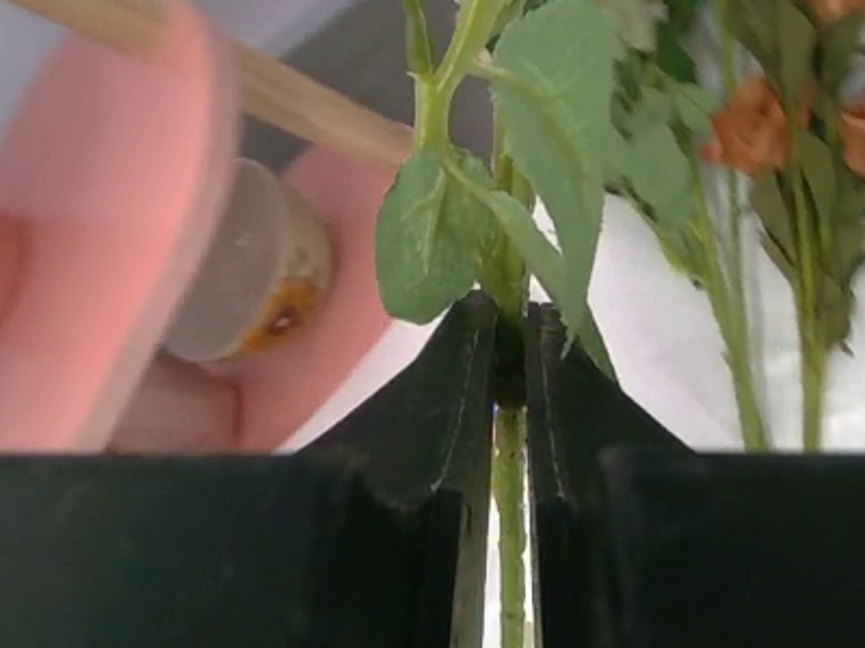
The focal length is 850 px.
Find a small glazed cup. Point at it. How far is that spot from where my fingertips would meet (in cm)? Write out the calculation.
Where the fingertips would meet: at (508, 324), depth ≈ 14.9 cm
Small glazed cup: at (264, 277), depth ≈ 43.8 cm
Ahead = object depth - fingertip depth = 43.8 - 14.9 = 28.9 cm
Right of the fingertips ≈ -13.2 cm
Down from the fingertips ≈ 1.1 cm
Total distance = √(ahead² + right² + down²) = √(28.9² + (-13.2)² + 1.1²) = 31.8 cm
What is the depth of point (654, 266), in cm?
41.6
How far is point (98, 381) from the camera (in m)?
0.33
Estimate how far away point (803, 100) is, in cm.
35.3
